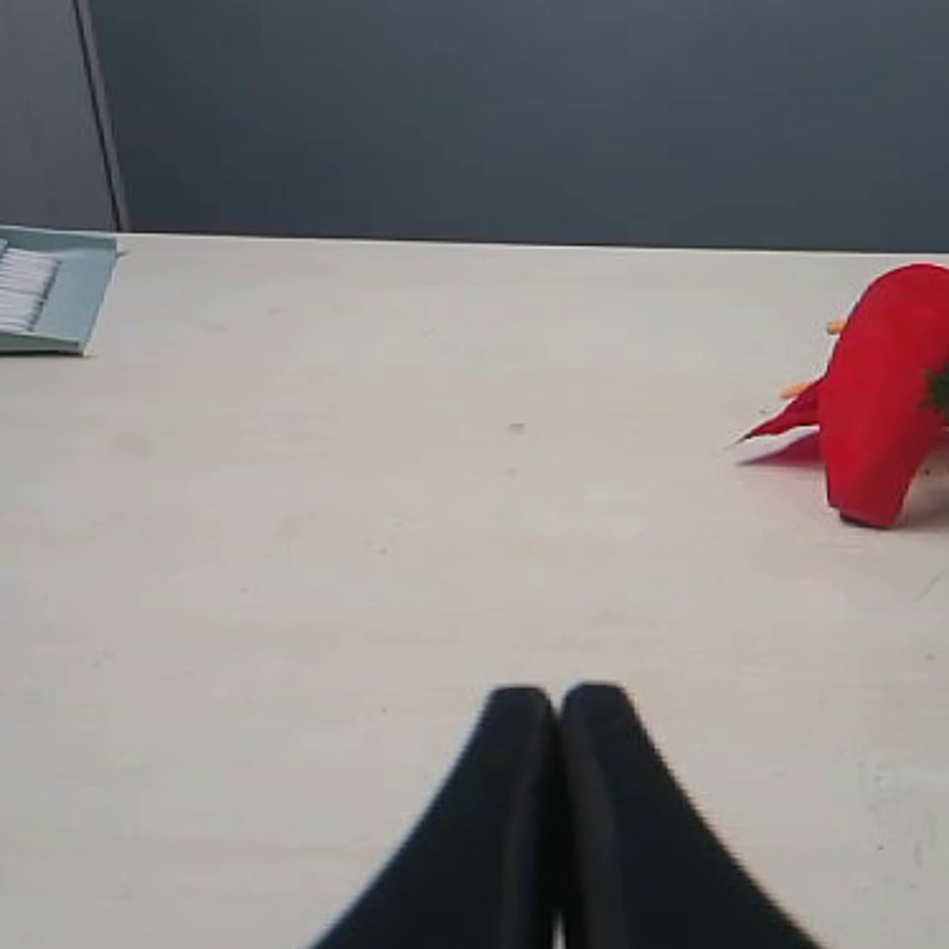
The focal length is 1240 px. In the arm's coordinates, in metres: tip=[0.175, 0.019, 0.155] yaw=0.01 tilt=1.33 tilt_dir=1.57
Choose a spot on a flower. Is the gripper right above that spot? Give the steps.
Flower: pixel (902, 381)
Spot straight below the gripper: below the picture
Offset right in the picture ~ 0.125 m
Offset up in the picture ~ 0.280 m
Picture right, in the arm's axes = (cos(yaw), sin(yaw)) = (cos(0.01), sin(0.01)) = (1.000, 0.010)
Picture up, in the arm's axes = (-sin(yaw), cos(yaw)) = (-0.010, 1.000)
Move = offset right * picture right + offset up * picture up = 0.125 * (1.000, 0.010) + 0.280 * (-0.010, 1.000) = (0.122, 0.281) m
New position = tip + move = (0.175, 0.019) + (0.122, 0.281) = (0.297, 0.300) m
Length of the move = sqrt(0.122**2 + 0.281**2) = 0.306 m
Lined up (within 0.02 m)? 0.306 >= 0.02, so no
